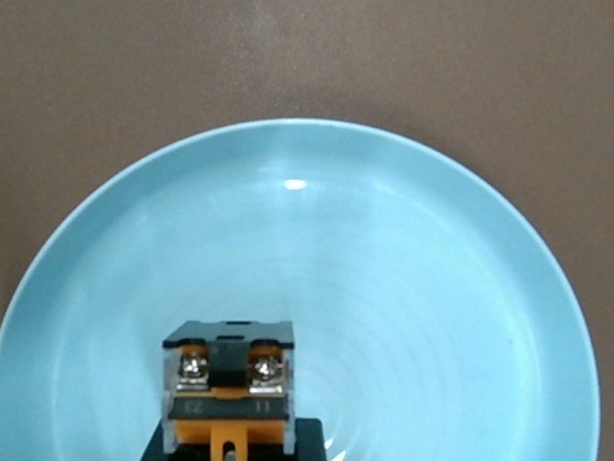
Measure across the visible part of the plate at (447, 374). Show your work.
True size ≈ 17.4 cm
Edge pixels: (15, 295), (593, 361)
Apparent size = sqrt((593 - 15)^2 + (361 - 295)^2) = 582 px
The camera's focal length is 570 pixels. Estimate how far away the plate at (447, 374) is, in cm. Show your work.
Depth = focal length * true size / apparent size = 570 * 17.4 / 582 = 17.0 cm
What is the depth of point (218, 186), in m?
0.175
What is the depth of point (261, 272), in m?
0.182
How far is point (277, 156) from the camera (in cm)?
17.2
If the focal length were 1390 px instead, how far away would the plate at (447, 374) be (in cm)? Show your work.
Depth = focal length * true size / apparent size = 1390 * 17.4 / 582 = 41.6 cm
